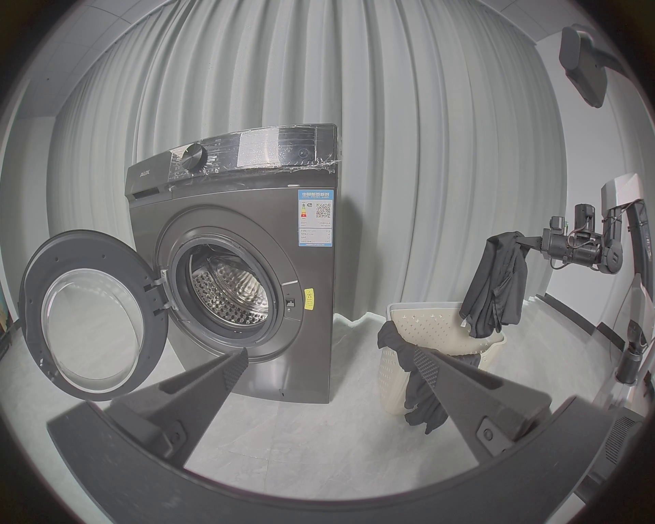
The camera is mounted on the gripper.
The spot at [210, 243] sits 36.4 cm from the camera.
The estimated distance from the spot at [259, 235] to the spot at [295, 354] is 34.0 cm.
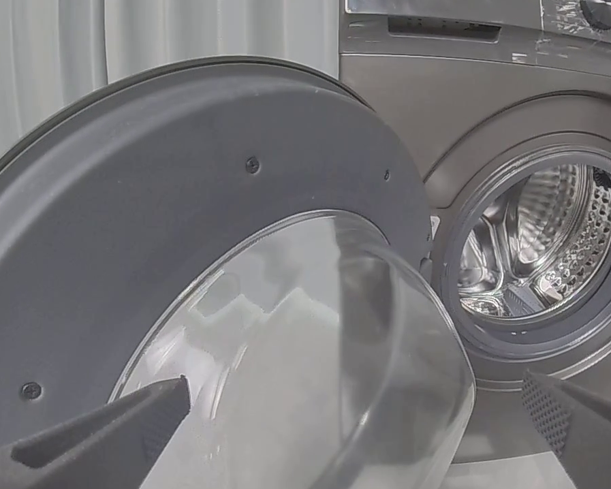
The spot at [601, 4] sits 24.8 cm from the camera.
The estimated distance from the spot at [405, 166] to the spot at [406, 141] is 10.8 cm.
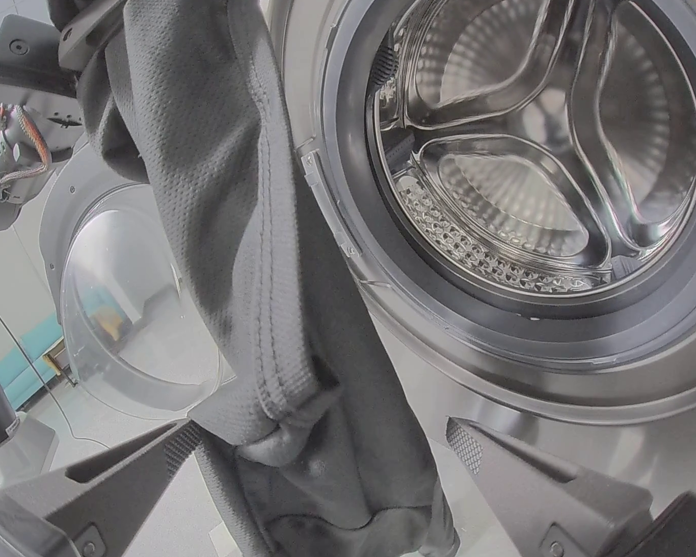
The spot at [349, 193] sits 26.7 cm from the camera.
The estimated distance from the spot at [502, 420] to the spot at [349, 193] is 30.9 cm.
